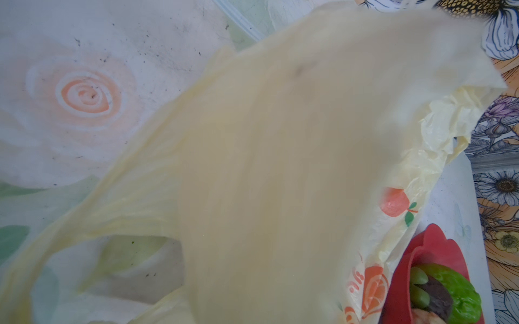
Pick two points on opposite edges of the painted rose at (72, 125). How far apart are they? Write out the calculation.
Actual size ≈ 8.9 cm
Opposite edges: (72, 49), (72, 182)
Apparent size = 182 - 49 = 133 px
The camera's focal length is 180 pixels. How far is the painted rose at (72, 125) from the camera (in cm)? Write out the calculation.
Distance from the camera = focal length · actual size / apparent size = 180 · 8.9 / 133 = 12.0 cm
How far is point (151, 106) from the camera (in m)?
0.150
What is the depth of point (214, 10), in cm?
20.2
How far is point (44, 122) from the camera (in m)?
0.116
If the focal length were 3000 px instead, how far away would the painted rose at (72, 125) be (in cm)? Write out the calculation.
Distance from the camera = focal length · actual size / apparent size = 3000 · 8.9 / 133 = 200.8 cm
